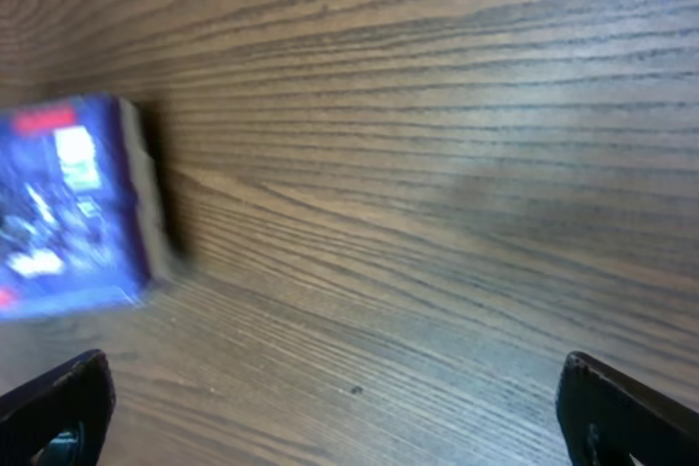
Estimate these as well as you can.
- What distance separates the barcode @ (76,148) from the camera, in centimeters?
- 27.2 cm
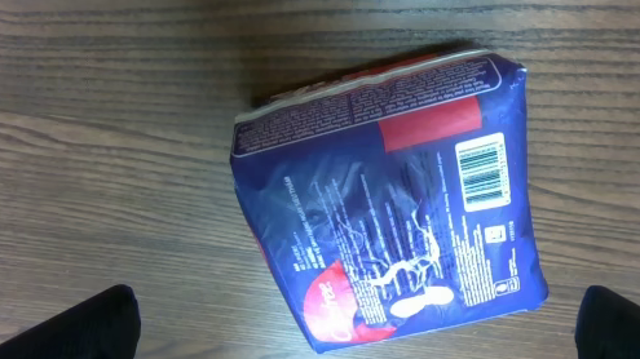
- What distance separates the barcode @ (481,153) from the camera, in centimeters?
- 16.0 cm
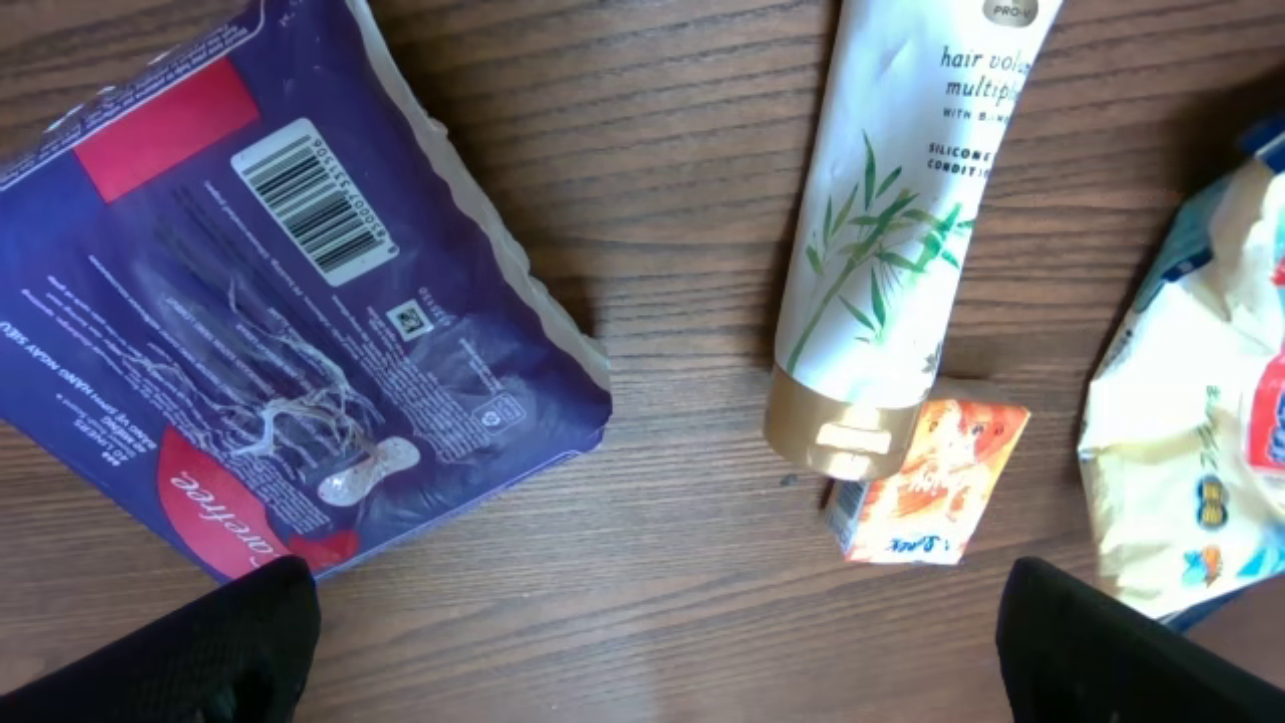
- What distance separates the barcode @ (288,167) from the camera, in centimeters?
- 13.2 cm
